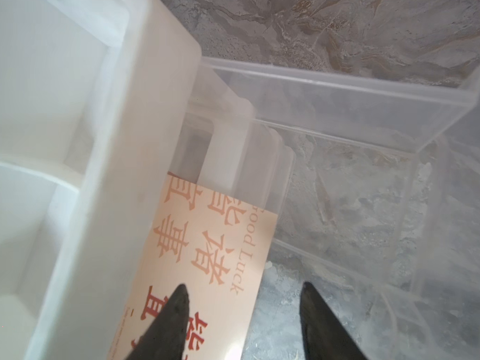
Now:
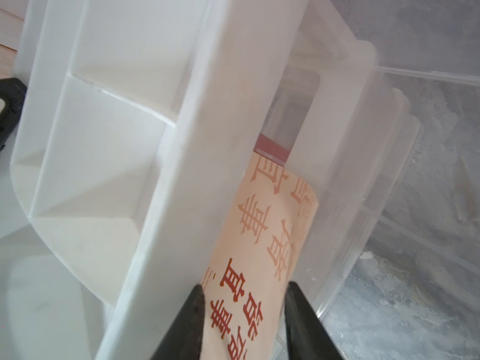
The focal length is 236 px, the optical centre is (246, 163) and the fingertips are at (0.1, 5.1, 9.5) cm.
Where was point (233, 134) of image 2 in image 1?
[139, 192]
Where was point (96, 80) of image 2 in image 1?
out of view
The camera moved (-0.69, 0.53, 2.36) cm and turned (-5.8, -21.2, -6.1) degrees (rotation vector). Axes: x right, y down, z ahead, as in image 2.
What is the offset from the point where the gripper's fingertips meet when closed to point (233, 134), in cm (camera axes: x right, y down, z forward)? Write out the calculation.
Same point in image 1: (139, 192)
Lens distortion: small, but non-square pixels can throw off triangulation
Depth by eye ≈ 7.9 cm
Right of the camera = (x − centre x) × depth / focal length = (233 − 246) × 7.9 / 236 = -0.4 cm
Down from the camera = (y − centre y) × depth / focal length = (134 − 163) × 7.9 / 236 = -1.0 cm
From the fingertips = (right, down, depth) − fingertips = (-0.4, -1.0, 7.9) − (0.1, 5.1, 9.5) = (-0.5, -6.1, -1.6) cm
Is that point where the fingertips would close? no
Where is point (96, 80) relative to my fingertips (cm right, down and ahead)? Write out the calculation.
Same point in image 1: out of view, so can't triangulate
Depth by eye ≈ 11.9 cm
Right of the camera ≈ -7.6 cm
Down from the camera ≈ -3.9 cm
From the fingertips = (right, down, depth) − fingertips = (-7.6, -3.9, 11.9) − (0.1, 5.1, 9.5) = (-7.7, -9.0, 2.4) cm
Is that point where the fingertips would close? no
